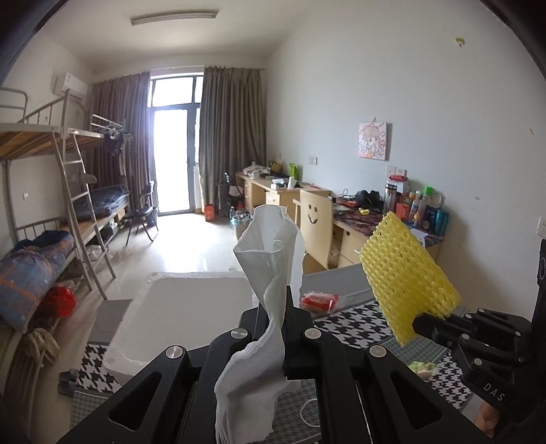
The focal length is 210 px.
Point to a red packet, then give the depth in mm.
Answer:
(319, 302), 446 mm

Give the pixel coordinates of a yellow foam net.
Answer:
(405,273)

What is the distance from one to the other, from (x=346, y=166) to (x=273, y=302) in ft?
6.287

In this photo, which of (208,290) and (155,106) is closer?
(208,290)

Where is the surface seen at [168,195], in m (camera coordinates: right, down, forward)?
(-1.933, -0.764, 3.434)

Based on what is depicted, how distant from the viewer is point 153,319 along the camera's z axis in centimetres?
21.1

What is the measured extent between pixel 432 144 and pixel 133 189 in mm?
3877

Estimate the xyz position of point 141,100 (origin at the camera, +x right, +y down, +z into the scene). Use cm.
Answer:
(-225.2, -231.5, 245.3)

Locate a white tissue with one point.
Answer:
[269,273]

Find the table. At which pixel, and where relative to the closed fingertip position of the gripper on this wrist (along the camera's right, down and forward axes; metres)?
[358, 328], offset (0.180, 0.157, 0.264)

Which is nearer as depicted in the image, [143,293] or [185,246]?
[143,293]

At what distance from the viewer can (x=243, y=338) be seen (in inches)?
2.88

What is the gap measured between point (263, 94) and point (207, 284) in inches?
156.87

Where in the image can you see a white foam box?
[184,307]

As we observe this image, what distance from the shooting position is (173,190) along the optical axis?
11.276 ft

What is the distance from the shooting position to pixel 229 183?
3152mm

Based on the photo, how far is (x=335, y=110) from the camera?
1.719 metres

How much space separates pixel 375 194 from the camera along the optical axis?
52.46 inches

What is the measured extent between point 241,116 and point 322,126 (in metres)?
1.944

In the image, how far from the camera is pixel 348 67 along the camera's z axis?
4.512ft

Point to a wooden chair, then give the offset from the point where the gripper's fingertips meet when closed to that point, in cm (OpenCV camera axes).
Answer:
[314,229], offset (25.0, -9.0, 117.3)

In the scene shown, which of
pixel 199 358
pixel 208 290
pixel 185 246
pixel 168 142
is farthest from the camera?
pixel 168 142

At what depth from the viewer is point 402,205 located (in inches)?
43.63
